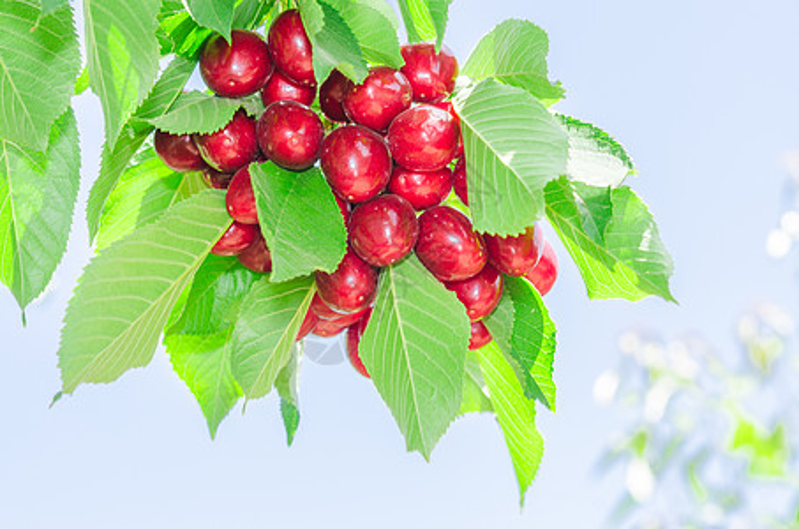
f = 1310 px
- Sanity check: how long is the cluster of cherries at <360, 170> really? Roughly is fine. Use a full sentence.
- Taking its longest dimension, the cluster of cherries at <360, 170> measures about 13cm.
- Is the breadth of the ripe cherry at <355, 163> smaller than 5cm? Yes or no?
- yes
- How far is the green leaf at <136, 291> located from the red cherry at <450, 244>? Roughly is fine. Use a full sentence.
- The estimated distance from the red cherry at <450, 244> to the green leaf at <136, 291> is 10cm.
